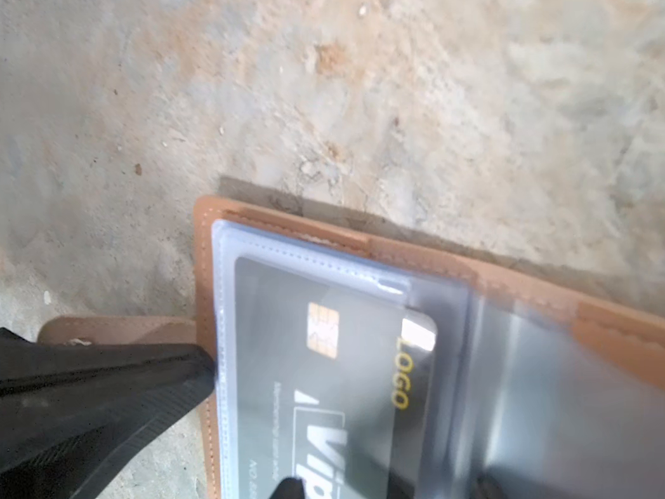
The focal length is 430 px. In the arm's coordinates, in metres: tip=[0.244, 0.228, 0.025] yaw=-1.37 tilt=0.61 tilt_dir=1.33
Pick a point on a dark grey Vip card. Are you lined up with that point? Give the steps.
Dark grey Vip card: pixel (318, 378)
Where the gripper would land if it went straight down: (406, 470)
Gap right in the picture: about -0.027 m
Gap up in the picture: about 0.015 m
Picture right, in the arm's axes = (cos(yaw), sin(yaw)) = (cos(-1.37), sin(-1.37)) = (0.199, -0.980)
Picture up, in the arm's axes = (-sin(yaw), cos(yaw)) = (0.980, 0.199)
Move = gap right * picture right + gap up * picture up = -0.027 * (0.199, -0.980) + 0.015 * (0.980, 0.199) = (0.009, 0.029) m
Goal = tip + move = (0.244, 0.228) + (0.009, 0.029) = (0.253, 0.257) m
Length of the move = sqrt(0.009^2 + 0.029^2) = 0.030 m
Lined up (within 0.02 m)? 0.030 >= 0.02, so no
